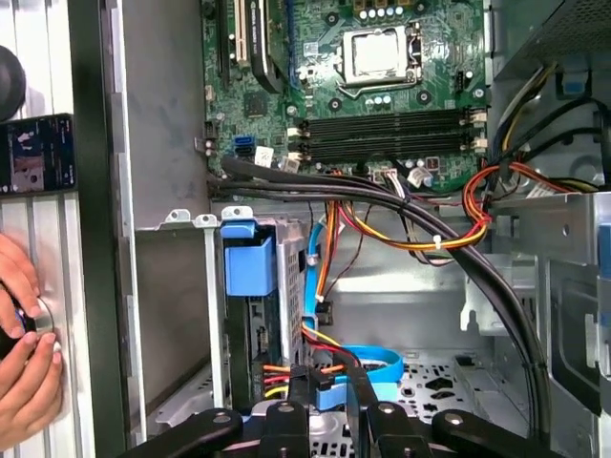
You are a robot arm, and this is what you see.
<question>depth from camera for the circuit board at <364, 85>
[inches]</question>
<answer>It's 12.8 inches away.</answer>
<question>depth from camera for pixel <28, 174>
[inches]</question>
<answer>It's 15.4 inches away.</answer>
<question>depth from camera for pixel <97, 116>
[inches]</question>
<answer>It's 7.7 inches away.</answer>
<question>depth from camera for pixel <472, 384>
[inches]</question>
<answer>It's 11.4 inches away.</answer>
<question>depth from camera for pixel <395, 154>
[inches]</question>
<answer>It's 12.5 inches away.</answer>
